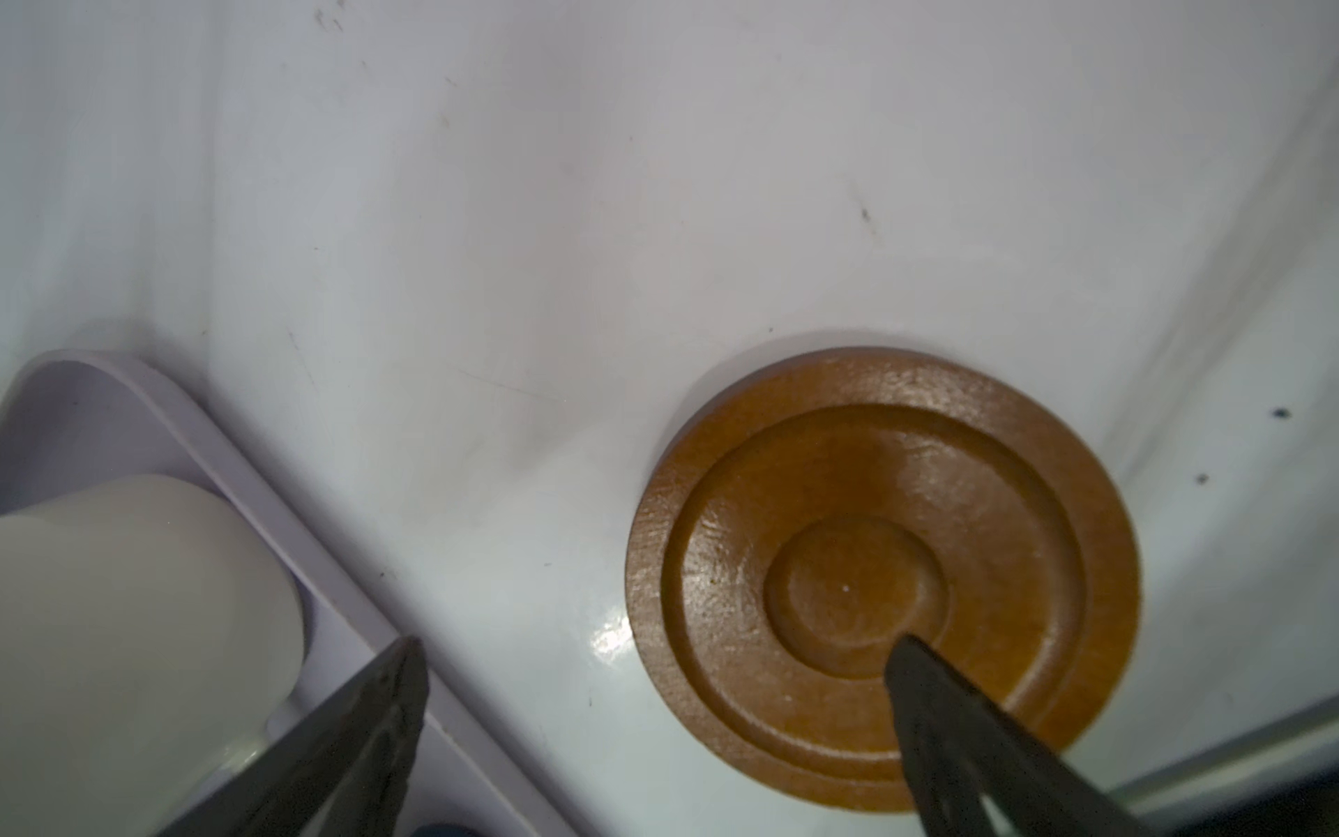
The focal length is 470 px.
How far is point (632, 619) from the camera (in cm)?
11.9
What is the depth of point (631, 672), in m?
0.136
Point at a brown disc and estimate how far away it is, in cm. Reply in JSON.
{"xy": [870, 551], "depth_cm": 11.0}
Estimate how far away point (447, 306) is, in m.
0.120
